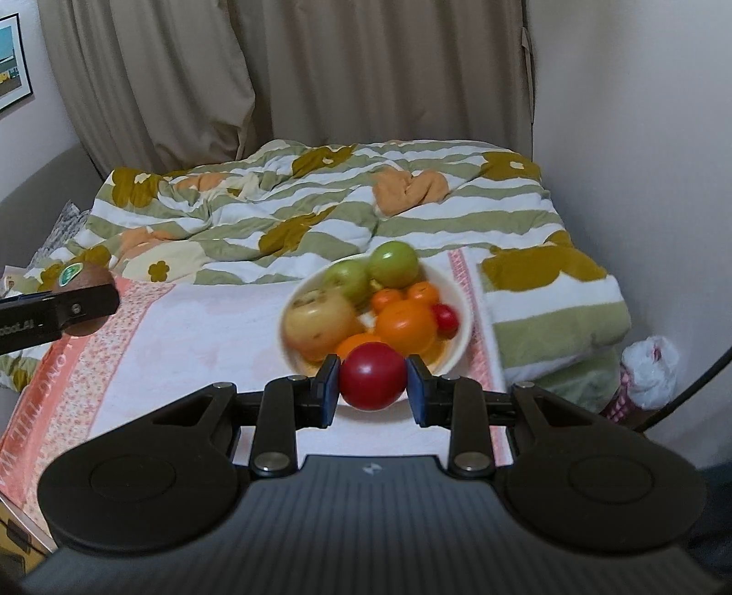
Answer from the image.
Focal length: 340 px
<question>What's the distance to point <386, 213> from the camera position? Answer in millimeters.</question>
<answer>880 mm</answer>
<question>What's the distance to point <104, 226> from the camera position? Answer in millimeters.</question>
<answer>986 mm</answer>
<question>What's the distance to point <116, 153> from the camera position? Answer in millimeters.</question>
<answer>1313 mm</answer>
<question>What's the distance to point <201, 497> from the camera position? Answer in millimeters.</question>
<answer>43 mm</answer>
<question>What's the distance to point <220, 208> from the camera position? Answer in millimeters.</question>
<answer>987 mm</answer>
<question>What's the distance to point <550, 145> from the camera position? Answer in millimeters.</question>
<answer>1037 mm</answer>
